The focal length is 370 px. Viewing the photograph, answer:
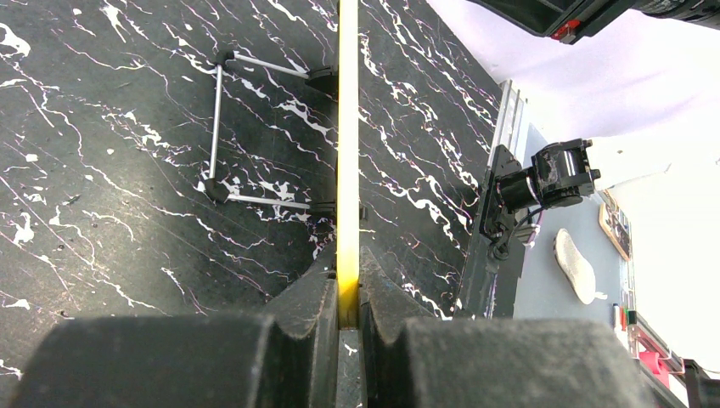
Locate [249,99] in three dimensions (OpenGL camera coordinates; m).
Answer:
(-0.108, 0.111, -0.378)

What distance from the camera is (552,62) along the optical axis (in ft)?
2.280

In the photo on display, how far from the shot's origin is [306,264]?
36.9 centimetres

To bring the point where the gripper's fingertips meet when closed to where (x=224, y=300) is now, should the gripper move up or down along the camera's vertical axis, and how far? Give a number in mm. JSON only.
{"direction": "down", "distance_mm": 61}

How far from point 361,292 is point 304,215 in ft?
0.971

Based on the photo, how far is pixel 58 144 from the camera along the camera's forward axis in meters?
0.270

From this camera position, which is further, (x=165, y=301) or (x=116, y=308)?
(x=165, y=301)

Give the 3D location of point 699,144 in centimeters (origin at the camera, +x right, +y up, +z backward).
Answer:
(41.8, 7.7, -43.8)

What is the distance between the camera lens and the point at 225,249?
32.5 cm

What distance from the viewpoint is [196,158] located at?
33.0cm

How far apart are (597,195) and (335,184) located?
0.801 m

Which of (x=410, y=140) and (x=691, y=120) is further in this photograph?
(x=691, y=120)

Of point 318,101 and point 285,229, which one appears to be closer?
point 285,229

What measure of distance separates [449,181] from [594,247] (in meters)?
0.496

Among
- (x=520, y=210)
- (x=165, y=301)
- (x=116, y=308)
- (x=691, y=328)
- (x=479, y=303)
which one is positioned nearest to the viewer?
(x=116, y=308)

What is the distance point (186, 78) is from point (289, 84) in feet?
0.369

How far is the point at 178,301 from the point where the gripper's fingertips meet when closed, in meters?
0.206

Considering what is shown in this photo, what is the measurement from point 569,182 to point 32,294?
0.576 metres

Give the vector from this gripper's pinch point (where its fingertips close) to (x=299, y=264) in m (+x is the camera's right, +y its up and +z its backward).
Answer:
(-0.051, -0.039, -0.215)

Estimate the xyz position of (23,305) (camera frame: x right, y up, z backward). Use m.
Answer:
(-0.216, -0.064, -0.236)

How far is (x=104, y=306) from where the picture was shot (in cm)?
26.2

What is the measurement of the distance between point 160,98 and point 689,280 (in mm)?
1206

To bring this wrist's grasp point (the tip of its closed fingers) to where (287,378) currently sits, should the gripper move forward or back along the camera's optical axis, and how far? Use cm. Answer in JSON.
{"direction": "back", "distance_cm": 10.5}

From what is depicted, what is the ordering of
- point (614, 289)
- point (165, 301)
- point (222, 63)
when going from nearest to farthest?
point (165, 301), point (222, 63), point (614, 289)

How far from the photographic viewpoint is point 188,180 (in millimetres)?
320

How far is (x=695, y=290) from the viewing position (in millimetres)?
897

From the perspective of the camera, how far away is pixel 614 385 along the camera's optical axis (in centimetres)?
2.9
